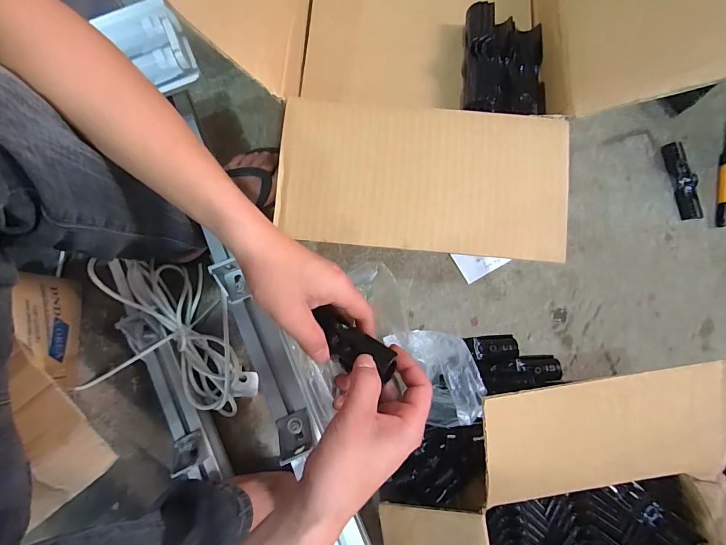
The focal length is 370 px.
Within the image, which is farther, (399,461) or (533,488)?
(533,488)

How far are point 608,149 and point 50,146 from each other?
2.443 ft

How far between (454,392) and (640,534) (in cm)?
30.6

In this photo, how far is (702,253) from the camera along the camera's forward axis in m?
0.590

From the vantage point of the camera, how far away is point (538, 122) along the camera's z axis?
340 millimetres

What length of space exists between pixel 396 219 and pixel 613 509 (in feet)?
1.479

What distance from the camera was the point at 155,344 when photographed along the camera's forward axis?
0.525 meters

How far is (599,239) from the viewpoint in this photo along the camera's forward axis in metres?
0.606

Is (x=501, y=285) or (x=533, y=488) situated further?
(x=501, y=285)

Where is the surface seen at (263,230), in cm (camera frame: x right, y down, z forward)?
(-7.8, -3.3, 29.1)

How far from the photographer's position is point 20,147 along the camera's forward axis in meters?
0.207

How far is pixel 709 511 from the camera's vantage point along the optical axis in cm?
44.0

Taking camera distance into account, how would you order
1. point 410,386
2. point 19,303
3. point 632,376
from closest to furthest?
point 410,386 < point 632,376 < point 19,303

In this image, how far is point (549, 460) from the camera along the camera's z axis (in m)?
0.385

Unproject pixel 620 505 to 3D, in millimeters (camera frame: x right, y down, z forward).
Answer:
(314, 284, 453)

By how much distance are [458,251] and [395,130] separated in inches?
4.96

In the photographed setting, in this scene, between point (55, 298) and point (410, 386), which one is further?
point (55, 298)

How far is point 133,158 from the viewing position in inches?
10.87

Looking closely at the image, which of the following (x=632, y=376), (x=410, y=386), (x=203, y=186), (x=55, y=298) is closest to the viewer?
(x=203, y=186)

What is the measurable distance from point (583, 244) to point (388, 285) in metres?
0.327

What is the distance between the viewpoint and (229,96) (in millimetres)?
667

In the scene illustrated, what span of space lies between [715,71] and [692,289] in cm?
41.7

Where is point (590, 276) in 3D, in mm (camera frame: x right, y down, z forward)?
(362, 6, 593)
